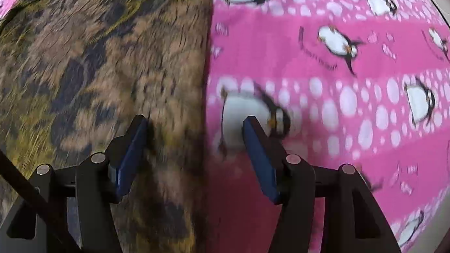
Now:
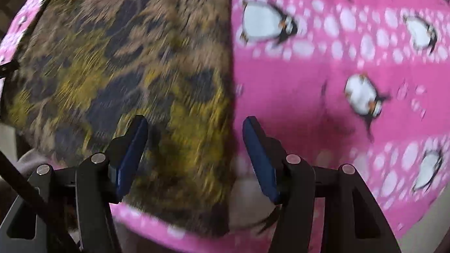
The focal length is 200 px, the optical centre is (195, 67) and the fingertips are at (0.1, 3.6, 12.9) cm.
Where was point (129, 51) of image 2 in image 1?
[76, 147]
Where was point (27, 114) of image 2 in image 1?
out of view
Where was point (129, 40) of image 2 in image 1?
[75, 128]
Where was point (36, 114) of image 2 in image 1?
out of view
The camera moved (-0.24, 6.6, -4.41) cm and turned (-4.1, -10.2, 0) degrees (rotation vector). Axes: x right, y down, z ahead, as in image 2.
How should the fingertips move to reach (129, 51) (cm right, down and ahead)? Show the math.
Match in image 1: (76, 147)
Lens distortion: too large to triangulate
Depth ~ 18.5 cm
Right of the camera ~ -6.4 cm
Down from the camera ~ -1.5 cm
From the fingertips = (right, down, depth) - fingertips = (-6.4, -1.5, 18.5) - (0.1, 3.6, 12.9) = (-6.5, -5.1, 5.6) cm
Is that point where the fingertips would close? no
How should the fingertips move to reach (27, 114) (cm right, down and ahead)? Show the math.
Match in image 1: out of view, so can't triangulate
Depth ~ 20.9 cm
Right of the camera ~ -24.5 cm
Down from the camera ~ 6.9 cm
From the fingertips = (right, down, depth) - fingertips = (-24.5, 6.9, 20.9) - (0.1, 3.6, 12.9) = (-24.6, 3.3, 8.0) cm
Is that point where the fingertips would close? no
